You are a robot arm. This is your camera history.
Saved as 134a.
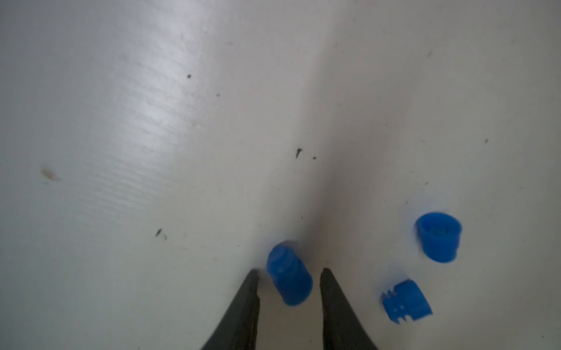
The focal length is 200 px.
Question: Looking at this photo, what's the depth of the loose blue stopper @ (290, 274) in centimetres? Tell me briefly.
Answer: Estimated at 8.4 cm.

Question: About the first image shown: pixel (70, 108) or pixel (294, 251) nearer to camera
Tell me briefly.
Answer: Should be pixel (70, 108).

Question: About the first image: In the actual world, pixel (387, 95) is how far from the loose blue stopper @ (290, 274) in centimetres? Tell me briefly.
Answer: Straight line: 8.1 cm.

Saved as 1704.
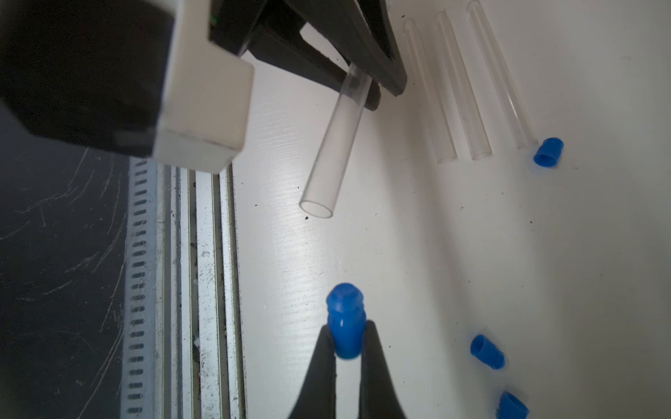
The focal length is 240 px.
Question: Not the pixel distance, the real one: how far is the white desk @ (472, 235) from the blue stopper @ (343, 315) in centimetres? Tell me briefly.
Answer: ~16.3 cm

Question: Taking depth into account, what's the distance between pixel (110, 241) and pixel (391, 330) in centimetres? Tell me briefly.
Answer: It comes to 32.2 cm.

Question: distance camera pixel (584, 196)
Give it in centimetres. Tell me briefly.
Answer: Depth: 19.4 cm.

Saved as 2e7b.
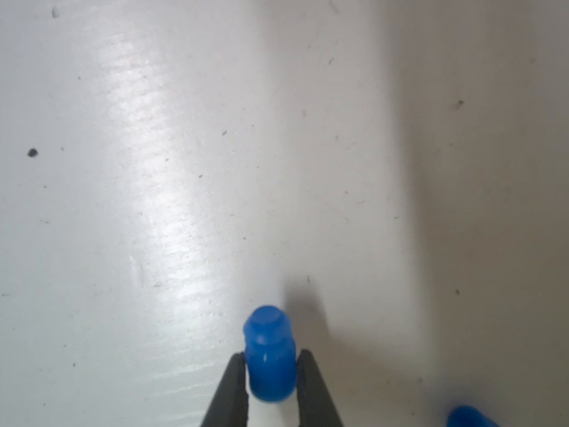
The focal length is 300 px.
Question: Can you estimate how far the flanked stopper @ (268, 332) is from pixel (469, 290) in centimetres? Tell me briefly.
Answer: ~7.2 cm

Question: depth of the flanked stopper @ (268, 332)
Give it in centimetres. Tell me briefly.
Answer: It's roughly 8.9 cm from the lens.

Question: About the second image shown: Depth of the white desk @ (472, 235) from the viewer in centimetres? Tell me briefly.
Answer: The camera is 20.3 cm from the white desk @ (472, 235).

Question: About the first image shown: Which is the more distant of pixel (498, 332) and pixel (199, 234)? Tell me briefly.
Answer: The more distant is pixel (498, 332).

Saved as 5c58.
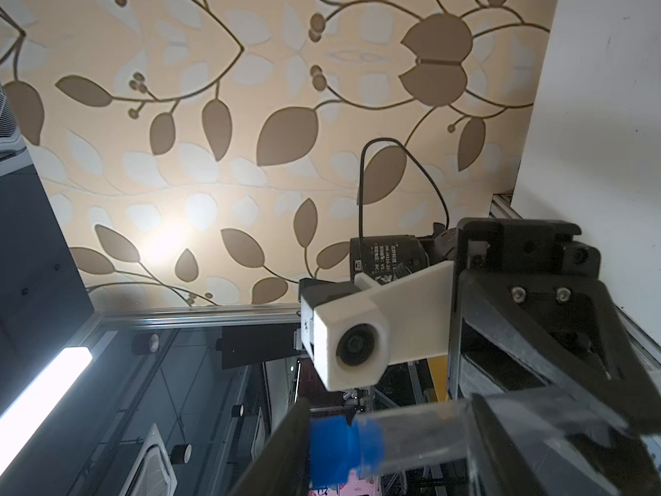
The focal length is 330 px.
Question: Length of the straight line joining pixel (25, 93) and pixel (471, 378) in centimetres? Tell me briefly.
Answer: Somewhere around 85.8 cm.

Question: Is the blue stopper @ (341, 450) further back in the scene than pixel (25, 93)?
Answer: no

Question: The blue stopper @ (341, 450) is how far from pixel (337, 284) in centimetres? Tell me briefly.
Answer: ~9.2 cm

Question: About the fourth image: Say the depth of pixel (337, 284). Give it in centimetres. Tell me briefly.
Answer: Roughly 18.1 cm.

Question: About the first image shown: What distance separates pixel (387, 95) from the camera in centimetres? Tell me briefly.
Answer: Its depth is about 8.1 cm.

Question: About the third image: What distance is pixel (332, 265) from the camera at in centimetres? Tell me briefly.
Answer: Roughly 10.8 cm from the viewpoint.

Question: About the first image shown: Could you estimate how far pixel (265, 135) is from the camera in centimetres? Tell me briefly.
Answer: I'd say 7.9 cm.

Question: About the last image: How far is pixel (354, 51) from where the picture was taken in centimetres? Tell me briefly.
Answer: About 58.9 cm from the camera.

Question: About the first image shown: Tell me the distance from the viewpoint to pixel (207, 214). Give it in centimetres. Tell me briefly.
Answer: About 8.5 cm from the camera.

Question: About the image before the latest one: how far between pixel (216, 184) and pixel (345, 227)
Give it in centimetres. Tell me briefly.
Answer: 4.6 cm

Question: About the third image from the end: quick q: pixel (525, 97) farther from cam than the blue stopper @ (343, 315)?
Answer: yes

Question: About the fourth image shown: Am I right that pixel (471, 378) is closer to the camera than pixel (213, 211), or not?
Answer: yes

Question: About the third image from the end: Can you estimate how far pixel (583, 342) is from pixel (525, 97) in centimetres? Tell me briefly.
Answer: Somewhere around 19.4 cm.

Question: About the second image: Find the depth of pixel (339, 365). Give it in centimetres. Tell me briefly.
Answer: It's about 20.4 cm away.

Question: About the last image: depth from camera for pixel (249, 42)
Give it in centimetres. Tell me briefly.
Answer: I'd estimate 59.7 cm.

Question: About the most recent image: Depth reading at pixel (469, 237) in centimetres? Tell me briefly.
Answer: Maybe 17.6 cm.

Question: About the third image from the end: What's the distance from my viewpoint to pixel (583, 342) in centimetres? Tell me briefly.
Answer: The depth is 17.7 cm.

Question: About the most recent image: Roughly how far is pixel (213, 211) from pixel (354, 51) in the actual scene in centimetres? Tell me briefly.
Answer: approx 42.9 cm

